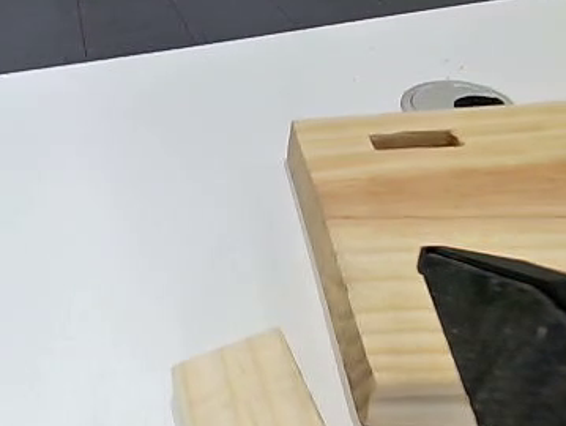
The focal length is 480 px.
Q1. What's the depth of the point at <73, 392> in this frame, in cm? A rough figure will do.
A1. Approx. 15 cm.

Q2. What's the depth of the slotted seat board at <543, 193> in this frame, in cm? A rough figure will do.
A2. Approx. 21 cm.

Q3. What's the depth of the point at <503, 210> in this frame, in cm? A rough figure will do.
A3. Approx. 20 cm.

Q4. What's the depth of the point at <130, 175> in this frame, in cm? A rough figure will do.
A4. Approx. 25 cm.

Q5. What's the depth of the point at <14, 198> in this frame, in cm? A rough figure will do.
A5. Approx. 24 cm.

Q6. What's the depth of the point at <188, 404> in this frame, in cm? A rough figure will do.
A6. Approx. 14 cm.

